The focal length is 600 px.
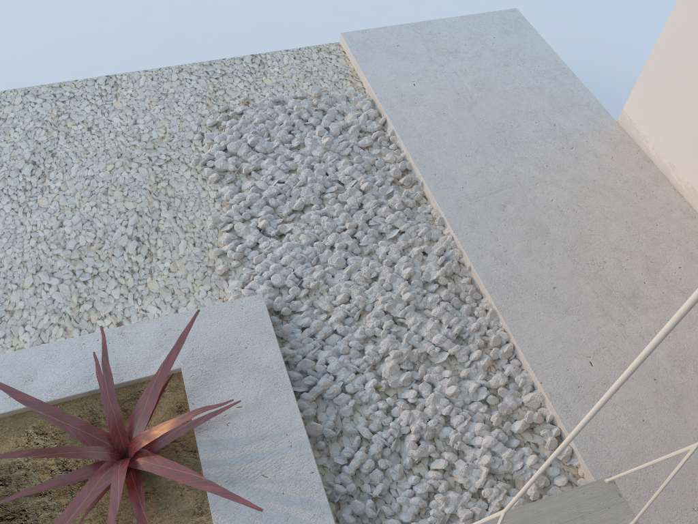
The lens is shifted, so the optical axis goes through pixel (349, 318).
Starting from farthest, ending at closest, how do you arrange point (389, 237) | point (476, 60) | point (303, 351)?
point (476, 60)
point (389, 237)
point (303, 351)

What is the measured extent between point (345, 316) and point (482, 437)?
659 millimetres

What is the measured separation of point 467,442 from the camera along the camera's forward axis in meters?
2.00

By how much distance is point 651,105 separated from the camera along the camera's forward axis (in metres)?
2.71

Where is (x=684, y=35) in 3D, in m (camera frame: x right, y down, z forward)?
(1.37, -1.16, 2.46)

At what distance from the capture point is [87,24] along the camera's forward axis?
4.39m

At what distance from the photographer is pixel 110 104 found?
9.52 feet

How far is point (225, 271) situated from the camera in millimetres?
2344

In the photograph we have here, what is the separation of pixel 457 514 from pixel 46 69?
397cm

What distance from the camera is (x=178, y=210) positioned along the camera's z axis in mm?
2539

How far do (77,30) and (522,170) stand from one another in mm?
3486

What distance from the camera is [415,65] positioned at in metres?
3.12

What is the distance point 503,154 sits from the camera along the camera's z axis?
276cm

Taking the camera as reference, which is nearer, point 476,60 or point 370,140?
point 370,140

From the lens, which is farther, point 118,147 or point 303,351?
point 118,147

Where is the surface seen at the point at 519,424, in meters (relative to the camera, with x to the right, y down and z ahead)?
(0.57, 0.35, 2.03)

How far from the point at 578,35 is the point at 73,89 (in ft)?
12.1

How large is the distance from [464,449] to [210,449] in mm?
816

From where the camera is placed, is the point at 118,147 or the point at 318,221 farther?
the point at 118,147

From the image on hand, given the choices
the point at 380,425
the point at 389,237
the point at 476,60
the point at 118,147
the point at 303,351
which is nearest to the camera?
the point at 380,425

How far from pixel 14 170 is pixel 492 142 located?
2.14 metres

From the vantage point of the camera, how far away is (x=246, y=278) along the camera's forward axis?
7.70 ft

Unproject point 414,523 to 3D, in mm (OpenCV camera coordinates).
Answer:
(198, 622, 1829)
